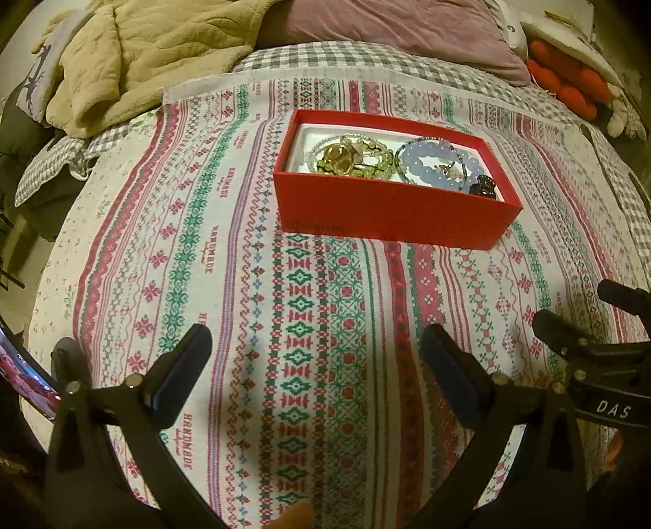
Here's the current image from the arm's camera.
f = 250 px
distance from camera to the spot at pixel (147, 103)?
About 30.2cm.
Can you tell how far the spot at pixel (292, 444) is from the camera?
About 10.9cm.
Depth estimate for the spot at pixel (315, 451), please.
About 10.7cm.
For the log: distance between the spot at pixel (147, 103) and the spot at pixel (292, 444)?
About 50.4cm.
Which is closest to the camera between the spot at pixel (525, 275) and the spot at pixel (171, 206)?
The spot at pixel (525, 275).
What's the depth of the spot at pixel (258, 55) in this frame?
About 35.2cm.
